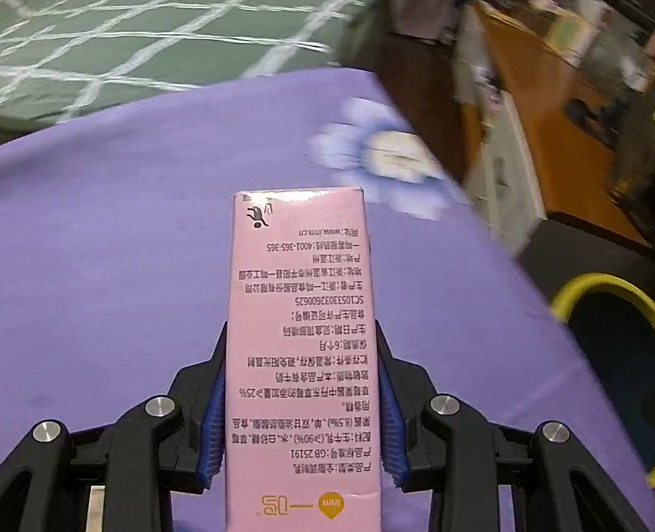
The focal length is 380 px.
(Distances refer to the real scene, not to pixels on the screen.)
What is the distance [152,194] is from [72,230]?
0.069 metres

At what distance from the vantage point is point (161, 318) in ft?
0.694

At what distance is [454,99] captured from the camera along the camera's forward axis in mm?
1964

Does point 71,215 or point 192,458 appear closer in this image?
point 192,458

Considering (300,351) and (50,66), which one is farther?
(50,66)

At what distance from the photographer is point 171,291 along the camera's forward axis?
223mm

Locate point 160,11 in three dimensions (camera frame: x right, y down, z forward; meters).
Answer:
(-0.546, -0.849, 0.979)

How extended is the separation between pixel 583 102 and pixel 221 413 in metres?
1.184

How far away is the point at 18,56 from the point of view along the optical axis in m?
0.778

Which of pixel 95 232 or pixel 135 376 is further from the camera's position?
pixel 95 232

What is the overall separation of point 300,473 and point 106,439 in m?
0.045

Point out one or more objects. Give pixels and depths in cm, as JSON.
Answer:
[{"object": "green checked bed", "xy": [150, 25], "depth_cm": 89.4}, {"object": "purple flowered cloth", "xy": [50, 299], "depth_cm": 20.4}, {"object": "pink milk carton", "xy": [302, 391], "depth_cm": 9.1}, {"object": "wooden desk", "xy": [560, 123], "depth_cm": 79.3}, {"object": "bin", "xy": [610, 292], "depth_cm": 34.6}]

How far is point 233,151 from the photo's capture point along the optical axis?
0.971ft

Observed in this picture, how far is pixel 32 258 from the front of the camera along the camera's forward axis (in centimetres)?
21.8

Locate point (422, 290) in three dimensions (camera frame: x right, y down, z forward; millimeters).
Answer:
(63, 17, 247)

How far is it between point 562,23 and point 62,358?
5.977ft

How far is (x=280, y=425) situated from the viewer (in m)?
0.087

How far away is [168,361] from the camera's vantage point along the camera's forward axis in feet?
0.648
